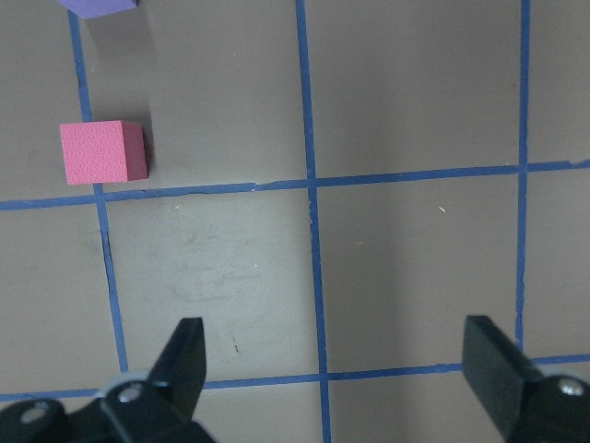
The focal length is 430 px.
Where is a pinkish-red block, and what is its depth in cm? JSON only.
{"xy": [103, 151], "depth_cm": 42.0}
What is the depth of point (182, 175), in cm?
48.3
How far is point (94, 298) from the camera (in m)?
0.507
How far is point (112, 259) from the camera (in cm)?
49.9
